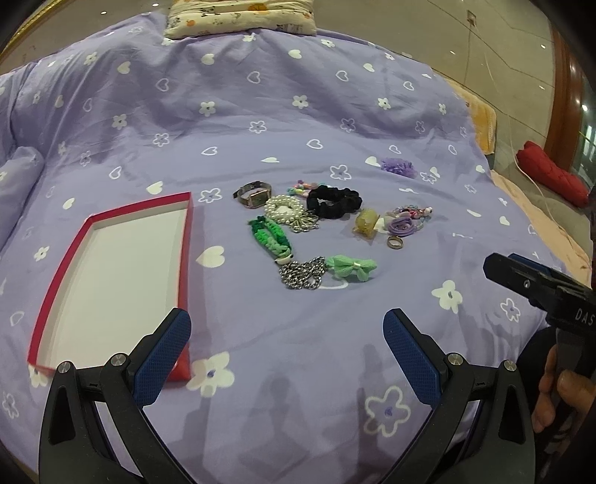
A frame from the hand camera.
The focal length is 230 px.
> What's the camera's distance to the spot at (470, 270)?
About 231 mm
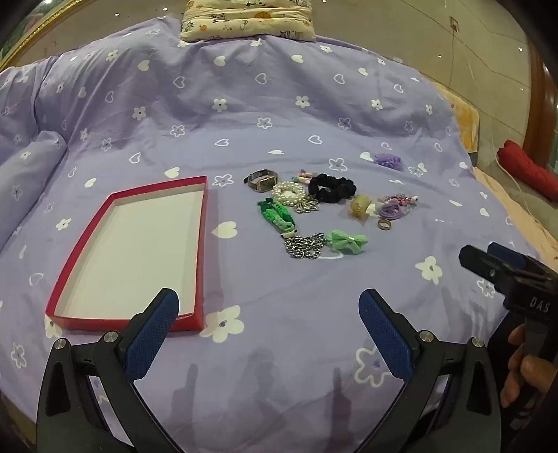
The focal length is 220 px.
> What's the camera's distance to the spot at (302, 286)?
About 209 mm
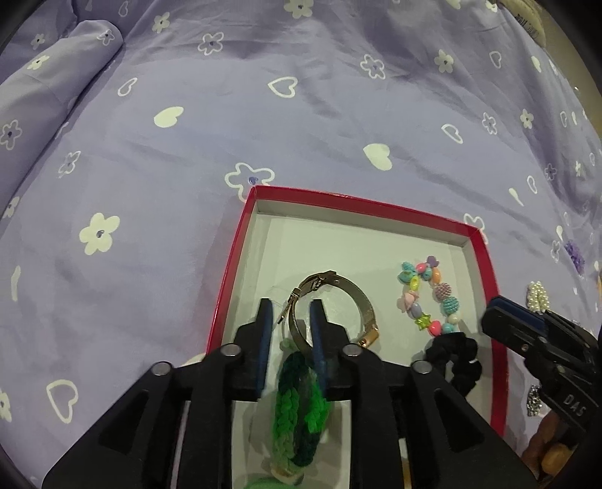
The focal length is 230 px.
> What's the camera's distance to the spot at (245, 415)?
About 110 mm
